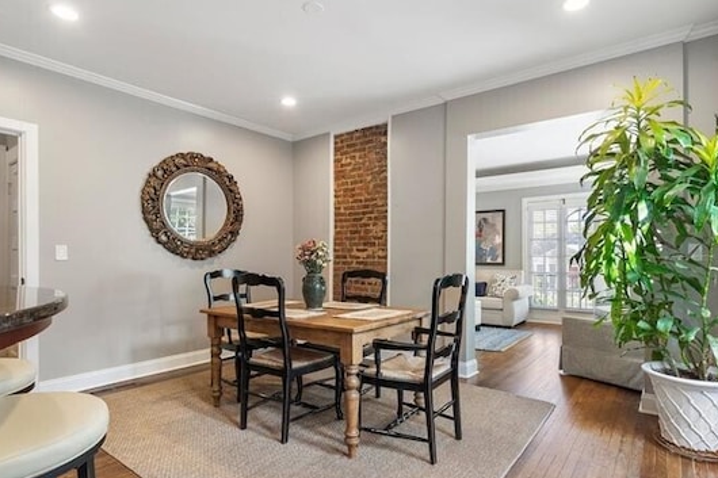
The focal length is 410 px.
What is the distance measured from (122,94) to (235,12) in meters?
1.74

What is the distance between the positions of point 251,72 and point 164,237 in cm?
173

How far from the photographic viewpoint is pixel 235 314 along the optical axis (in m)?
2.77

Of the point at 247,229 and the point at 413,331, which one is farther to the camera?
the point at 247,229

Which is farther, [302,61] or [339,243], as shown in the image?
[339,243]

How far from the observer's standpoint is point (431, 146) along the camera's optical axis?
4073mm

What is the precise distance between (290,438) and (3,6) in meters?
3.16

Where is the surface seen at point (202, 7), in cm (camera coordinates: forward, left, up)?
(261, 95, 141)

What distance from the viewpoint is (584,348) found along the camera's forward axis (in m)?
3.58

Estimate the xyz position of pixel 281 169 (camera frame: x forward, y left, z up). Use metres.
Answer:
(5.19, 0.96, 0.85)

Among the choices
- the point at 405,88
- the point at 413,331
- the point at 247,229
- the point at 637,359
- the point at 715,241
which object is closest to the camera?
the point at 715,241

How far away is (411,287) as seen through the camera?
163 inches

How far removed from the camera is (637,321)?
2.39 meters

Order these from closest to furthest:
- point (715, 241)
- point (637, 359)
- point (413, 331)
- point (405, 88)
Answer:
1. point (715, 241)
2. point (413, 331)
3. point (637, 359)
4. point (405, 88)

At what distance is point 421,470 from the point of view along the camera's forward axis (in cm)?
205

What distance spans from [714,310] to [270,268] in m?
4.11

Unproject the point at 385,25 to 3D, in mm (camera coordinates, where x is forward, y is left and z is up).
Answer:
(2796, -177, 1413)

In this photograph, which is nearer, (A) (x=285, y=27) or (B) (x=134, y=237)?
(A) (x=285, y=27)

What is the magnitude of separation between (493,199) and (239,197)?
16.4 ft

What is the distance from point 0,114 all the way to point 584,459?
4.49 m

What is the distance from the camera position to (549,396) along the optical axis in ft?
10.5

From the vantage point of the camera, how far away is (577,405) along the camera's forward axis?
9.82ft

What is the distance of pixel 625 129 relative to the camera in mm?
2433
